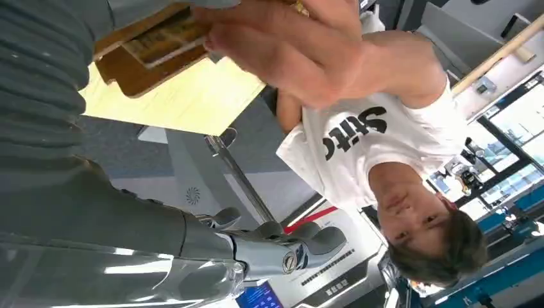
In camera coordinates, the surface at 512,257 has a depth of 11 ft.
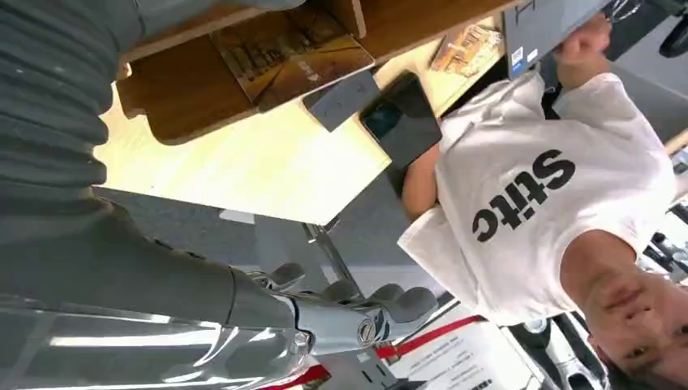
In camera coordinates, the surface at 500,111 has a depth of 2 ft.
